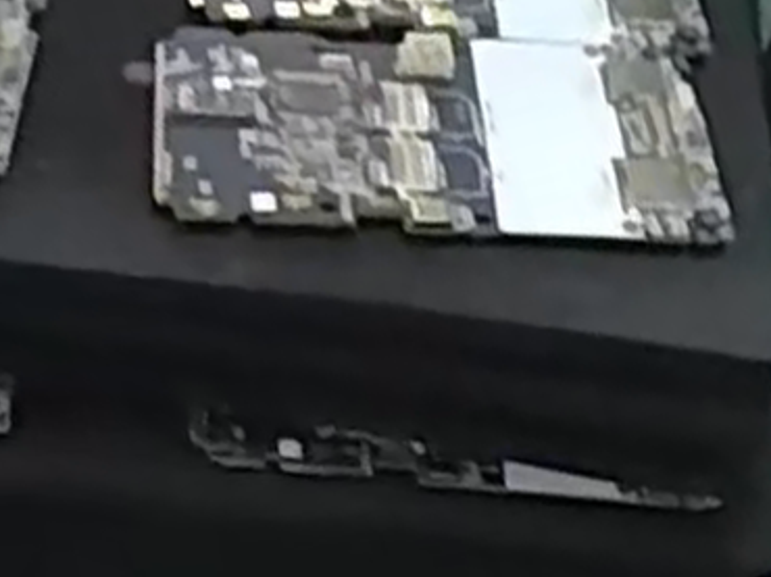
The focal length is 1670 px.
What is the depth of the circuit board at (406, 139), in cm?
39.4
